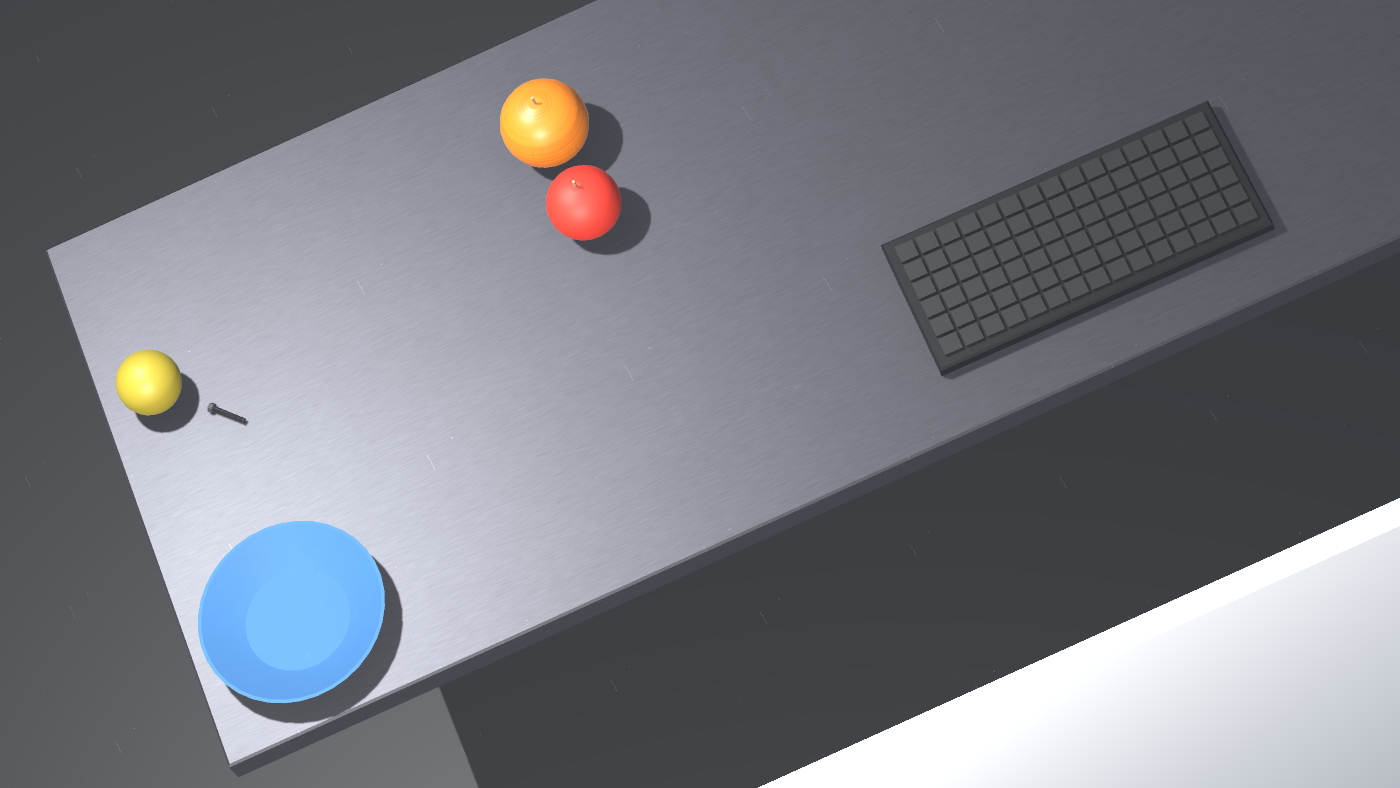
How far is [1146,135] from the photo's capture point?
9.985ft

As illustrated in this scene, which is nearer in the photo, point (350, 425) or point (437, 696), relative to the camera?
point (350, 425)

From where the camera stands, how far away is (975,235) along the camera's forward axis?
3033mm

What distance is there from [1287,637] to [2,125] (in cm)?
205.1

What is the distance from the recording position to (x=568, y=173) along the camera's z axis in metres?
3.088

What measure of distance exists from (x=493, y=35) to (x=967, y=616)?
936 mm

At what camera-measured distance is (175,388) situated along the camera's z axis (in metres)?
3.104

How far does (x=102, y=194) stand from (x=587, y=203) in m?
1.340

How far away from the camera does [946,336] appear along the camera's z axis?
3.000m

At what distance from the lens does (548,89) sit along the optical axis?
10.209 ft

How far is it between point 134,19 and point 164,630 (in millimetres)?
795

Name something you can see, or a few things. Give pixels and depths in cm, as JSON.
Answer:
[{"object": "bolt", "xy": [216, 409], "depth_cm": 311.9}, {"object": "keyboard", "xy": [1076, 237], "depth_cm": 301.4}]

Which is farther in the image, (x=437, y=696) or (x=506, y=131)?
(x=437, y=696)

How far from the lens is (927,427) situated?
9.806 ft

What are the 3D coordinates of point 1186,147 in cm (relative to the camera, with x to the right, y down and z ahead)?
(40.7, -20.6, 302.8)

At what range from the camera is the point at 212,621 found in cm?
302.4

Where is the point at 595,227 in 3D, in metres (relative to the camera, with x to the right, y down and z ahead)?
(-0.089, -0.142, 3.083)
